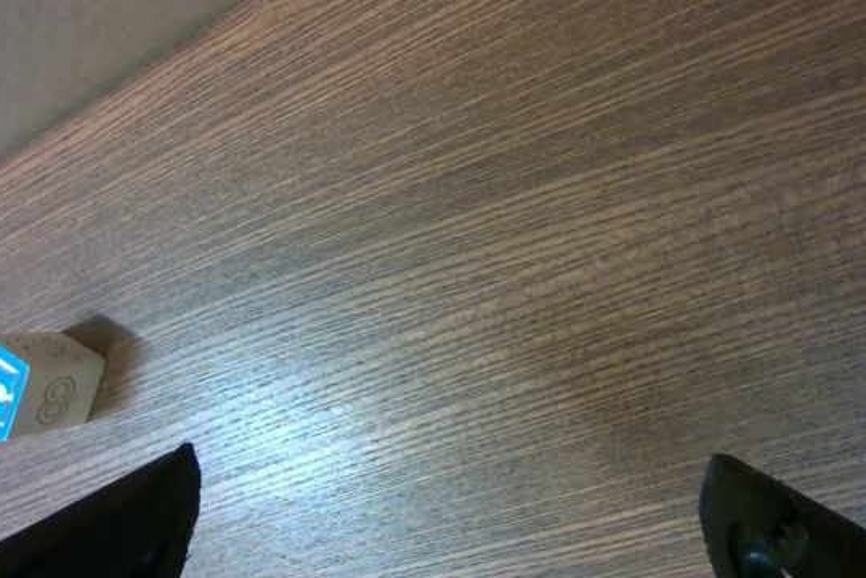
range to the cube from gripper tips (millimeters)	166
